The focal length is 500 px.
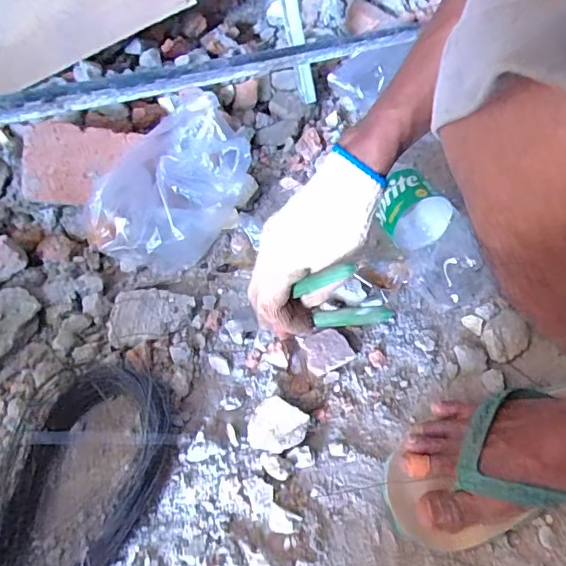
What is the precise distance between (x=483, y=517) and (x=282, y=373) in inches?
9.14

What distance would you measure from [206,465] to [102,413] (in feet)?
0.421

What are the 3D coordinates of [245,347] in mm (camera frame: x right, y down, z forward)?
(-43, 73, 572)

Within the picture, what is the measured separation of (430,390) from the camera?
527mm

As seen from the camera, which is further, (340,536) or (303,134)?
(303,134)

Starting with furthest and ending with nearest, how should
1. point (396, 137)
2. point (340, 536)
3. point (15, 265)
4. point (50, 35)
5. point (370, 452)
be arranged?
1. point (50, 35)
2. point (15, 265)
3. point (370, 452)
4. point (340, 536)
5. point (396, 137)

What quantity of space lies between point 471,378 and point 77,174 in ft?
1.755

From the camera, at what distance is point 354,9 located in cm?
100.9

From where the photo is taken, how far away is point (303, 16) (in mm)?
1061

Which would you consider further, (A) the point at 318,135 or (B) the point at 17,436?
(A) the point at 318,135

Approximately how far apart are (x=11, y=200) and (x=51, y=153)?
0.305ft

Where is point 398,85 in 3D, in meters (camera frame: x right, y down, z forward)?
(0.093, -0.158, 0.403)

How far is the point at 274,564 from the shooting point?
41.8 cm

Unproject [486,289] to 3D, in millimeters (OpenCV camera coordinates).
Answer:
(239, 7, 591)

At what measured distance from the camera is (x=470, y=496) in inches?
16.40

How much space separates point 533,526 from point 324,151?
57.9 cm

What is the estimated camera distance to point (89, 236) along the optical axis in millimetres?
648

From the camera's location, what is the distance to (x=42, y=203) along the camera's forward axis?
66.9cm

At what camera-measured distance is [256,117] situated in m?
0.809

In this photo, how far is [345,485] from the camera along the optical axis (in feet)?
1.538

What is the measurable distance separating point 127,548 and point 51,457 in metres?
0.124

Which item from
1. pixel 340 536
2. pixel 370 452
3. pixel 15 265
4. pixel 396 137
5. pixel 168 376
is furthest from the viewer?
pixel 15 265

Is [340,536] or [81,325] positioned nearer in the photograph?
[340,536]
